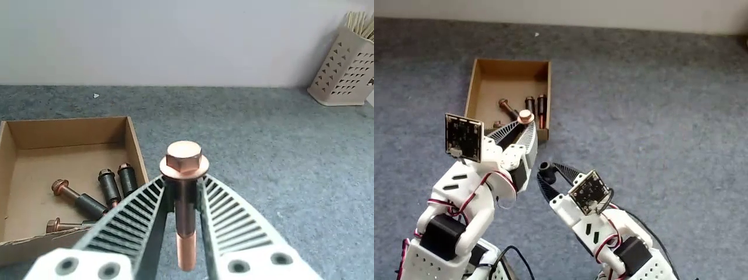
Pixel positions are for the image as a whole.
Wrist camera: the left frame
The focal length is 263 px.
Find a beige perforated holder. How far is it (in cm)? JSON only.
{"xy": [344, 63], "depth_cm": 53.9}
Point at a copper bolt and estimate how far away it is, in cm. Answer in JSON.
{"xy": [183, 169], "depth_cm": 11.4}
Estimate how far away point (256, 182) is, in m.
0.393
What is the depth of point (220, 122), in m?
0.483
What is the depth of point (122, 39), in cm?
43.3
